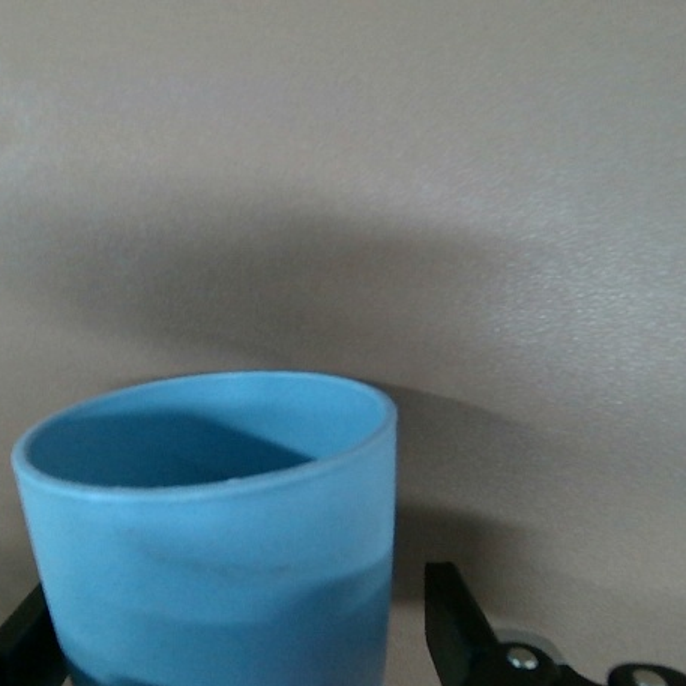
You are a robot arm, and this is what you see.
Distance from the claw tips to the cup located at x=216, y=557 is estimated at 72 mm.
